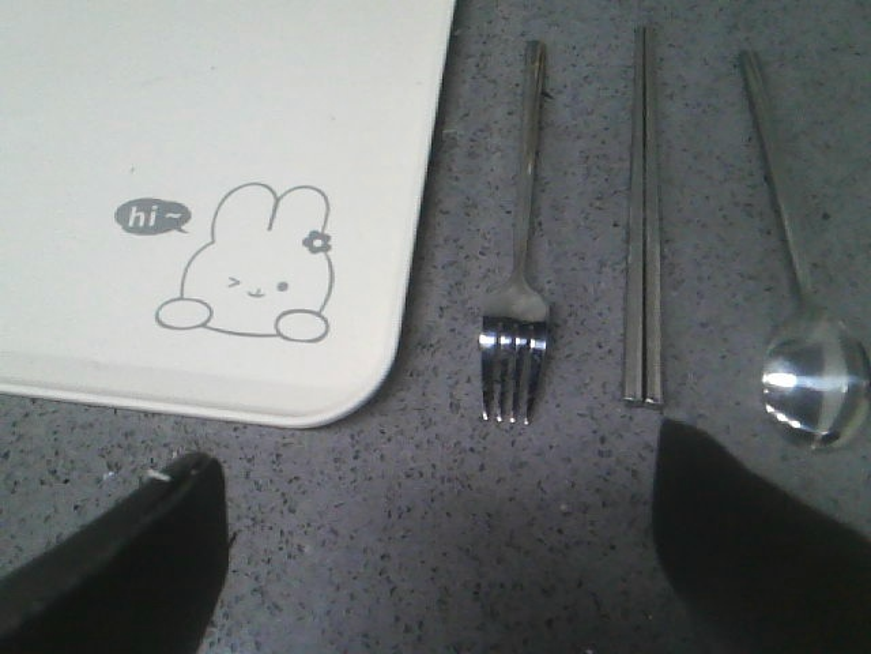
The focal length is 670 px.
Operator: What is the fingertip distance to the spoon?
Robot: 0.185m
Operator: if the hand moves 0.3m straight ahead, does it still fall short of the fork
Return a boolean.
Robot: False
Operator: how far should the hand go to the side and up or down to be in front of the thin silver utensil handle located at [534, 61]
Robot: 0.043m to the right; 0.069m up
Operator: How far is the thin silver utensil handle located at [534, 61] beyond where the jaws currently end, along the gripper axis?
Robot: 0.237m
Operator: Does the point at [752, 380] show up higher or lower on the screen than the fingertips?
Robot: Higher
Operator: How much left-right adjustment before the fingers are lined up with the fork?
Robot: 0.026m to the right
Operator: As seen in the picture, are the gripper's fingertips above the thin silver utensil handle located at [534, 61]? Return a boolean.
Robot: False
